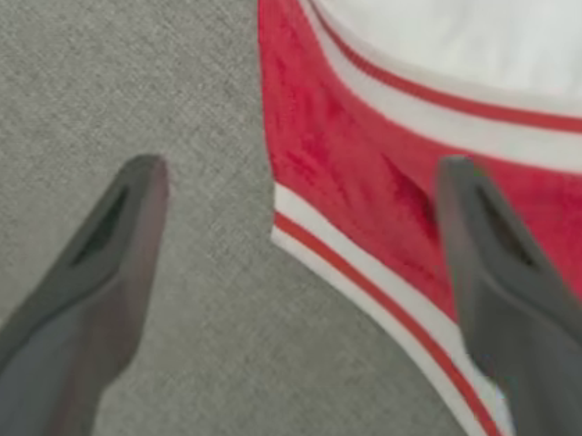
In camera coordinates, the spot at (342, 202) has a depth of 17.0 centimeters.
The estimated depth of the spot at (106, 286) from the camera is 8.5 centimeters.
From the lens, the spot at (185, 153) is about 17.8 centimeters away.
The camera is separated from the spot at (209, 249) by 18.0 centimeters.
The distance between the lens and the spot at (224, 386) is 18.4 centimeters.
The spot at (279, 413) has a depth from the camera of 18.2 centimeters.
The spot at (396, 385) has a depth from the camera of 17.8 centimeters.
